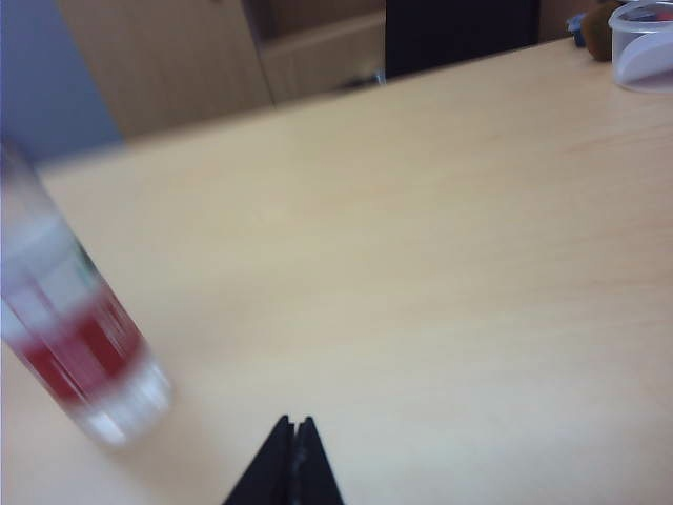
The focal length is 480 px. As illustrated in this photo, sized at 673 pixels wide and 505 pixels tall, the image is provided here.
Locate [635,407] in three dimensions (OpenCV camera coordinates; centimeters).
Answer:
(14.6, 7.8, 24.0)

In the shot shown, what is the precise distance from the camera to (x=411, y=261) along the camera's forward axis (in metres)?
0.40

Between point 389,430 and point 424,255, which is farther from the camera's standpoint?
point 424,255

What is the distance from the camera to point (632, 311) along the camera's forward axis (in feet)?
0.95

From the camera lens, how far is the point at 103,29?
4.481ft

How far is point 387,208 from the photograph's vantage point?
1.604 feet

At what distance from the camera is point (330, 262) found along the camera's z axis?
0.44 metres

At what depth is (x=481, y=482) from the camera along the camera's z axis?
23.4cm

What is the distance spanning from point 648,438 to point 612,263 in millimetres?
135

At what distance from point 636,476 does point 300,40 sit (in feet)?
5.00

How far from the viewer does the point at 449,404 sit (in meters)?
0.28

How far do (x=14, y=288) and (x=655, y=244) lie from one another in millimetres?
394

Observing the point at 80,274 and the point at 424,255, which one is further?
the point at 424,255

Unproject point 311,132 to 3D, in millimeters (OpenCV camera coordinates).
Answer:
(-51, -197, 792)

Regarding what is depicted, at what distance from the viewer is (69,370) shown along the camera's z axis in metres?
0.28

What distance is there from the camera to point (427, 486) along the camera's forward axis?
24.0 centimetres

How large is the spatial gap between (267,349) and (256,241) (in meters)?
0.18

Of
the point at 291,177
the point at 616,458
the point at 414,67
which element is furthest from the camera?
the point at 414,67

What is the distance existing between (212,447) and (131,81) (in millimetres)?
1410

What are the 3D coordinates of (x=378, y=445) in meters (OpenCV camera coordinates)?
(0.020, 0.109, 0.268)

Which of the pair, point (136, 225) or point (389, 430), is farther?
point (136, 225)

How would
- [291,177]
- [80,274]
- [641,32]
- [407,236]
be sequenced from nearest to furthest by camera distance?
[80,274] → [407,236] → [641,32] → [291,177]

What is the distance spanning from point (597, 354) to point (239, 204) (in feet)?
1.51
